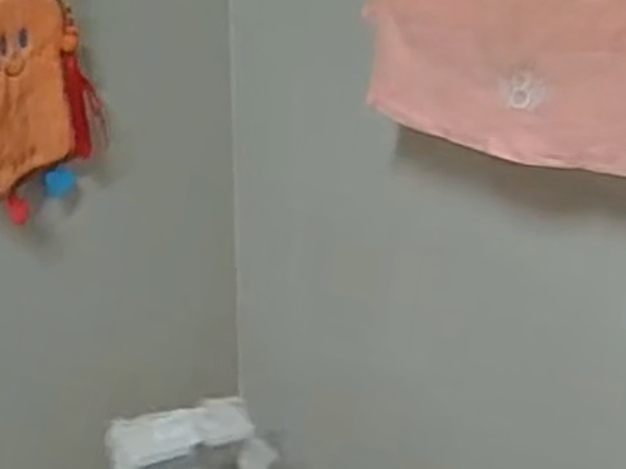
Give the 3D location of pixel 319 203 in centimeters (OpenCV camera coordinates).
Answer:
(0.9, -4.1, 124.6)

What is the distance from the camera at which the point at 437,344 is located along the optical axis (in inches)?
46.28

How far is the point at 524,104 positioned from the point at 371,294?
0.466 m

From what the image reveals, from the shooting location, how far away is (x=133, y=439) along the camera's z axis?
115.2 centimetres

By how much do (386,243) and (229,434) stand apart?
311 mm

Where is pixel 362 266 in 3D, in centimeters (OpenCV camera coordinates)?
(6.5, 4.2, 123.6)

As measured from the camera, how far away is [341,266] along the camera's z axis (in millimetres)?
1257

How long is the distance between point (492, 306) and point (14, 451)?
69.1 cm

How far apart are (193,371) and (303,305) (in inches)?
8.62

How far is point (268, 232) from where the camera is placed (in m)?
1.322

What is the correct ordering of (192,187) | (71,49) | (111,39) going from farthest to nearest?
(192,187), (111,39), (71,49)

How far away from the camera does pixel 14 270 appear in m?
1.220

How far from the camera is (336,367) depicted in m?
1.300

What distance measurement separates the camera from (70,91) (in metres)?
1.022

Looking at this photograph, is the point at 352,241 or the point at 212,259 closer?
the point at 352,241

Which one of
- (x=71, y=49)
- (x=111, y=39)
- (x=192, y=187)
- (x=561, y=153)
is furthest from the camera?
(x=192, y=187)

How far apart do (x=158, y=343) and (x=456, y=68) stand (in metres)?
0.705

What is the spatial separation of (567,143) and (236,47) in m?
0.537

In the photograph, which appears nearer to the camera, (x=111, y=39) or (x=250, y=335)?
(x=111, y=39)

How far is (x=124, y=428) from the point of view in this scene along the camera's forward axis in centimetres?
116.7

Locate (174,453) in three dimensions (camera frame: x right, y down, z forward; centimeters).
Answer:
(-16.6, 26.2, 112.6)

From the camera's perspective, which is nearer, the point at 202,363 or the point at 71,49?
the point at 71,49

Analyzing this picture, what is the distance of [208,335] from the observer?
1405 millimetres
